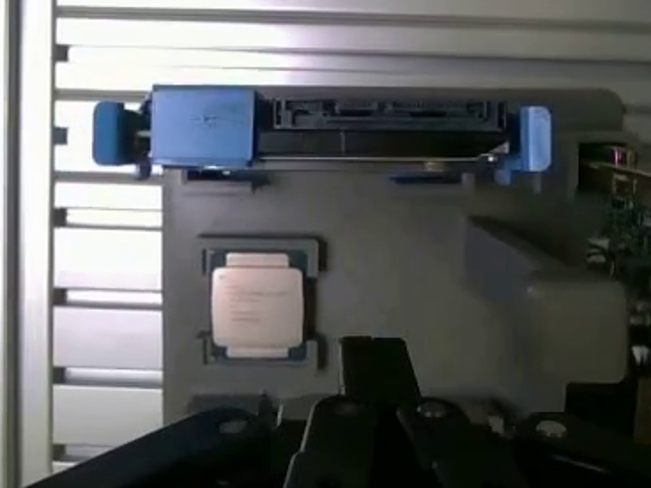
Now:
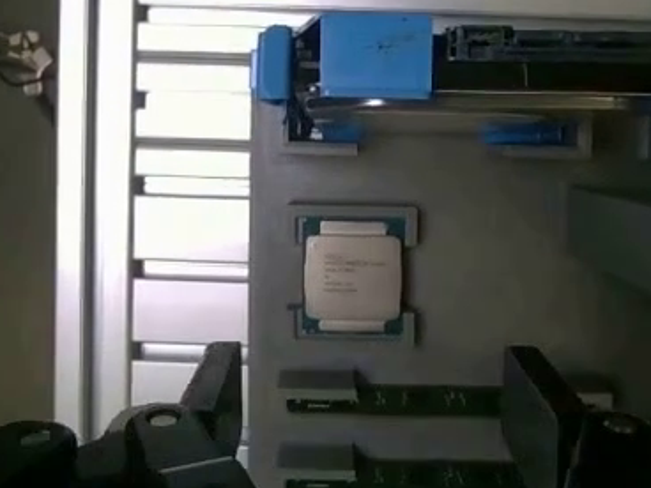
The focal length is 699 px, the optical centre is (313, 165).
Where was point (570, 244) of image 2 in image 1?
[466, 274]
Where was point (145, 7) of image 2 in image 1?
[65, 47]
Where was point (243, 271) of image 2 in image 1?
[158, 299]
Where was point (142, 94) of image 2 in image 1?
[63, 130]
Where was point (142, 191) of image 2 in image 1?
[63, 223]
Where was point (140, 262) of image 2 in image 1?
[62, 290]
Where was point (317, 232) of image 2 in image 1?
[223, 264]
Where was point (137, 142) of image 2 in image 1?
[56, 176]
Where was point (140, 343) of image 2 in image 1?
[63, 369]
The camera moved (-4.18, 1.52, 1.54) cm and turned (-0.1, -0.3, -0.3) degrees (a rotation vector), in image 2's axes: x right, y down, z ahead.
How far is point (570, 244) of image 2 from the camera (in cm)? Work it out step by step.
Same point in image 1: (466, 274)
Lens distortion: small
Without the rotation = (466, 274) rotated by (0.1, 0.3, 0.3) degrees = (469, 274)
Shift in x = 469 - 570 = -101 px
Pixels from centre = 469 - 313 = 156 px
Depth = (focal length * move right - pixels from centre * move ahead) / shift = (699 * (-4.18) - 156 * 1.54) / (-101) = (-2921.82 - 240.24) / (-101) = -3162.06 / (-101) = 31.3 cm
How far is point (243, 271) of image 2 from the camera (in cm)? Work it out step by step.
Same point in image 1: (158, 299)
Lens distortion: small
Without the rotation = (158, 299) rotated by (0.1, 0.3, 0.3) degrees = (161, 297)
Shift in x = 161 - 243 = -82 px
Pixels from centre = 161 - 313 = -152 px
Depth = (focal length * move right - pixels from centre * move ahead) / shift = (699 * (-4.18) - (-152) * 1.54) / (-82) = (-2921.82 - (-234.08)) / (-82) = -2687.74 / (-82) = 32.8 cm
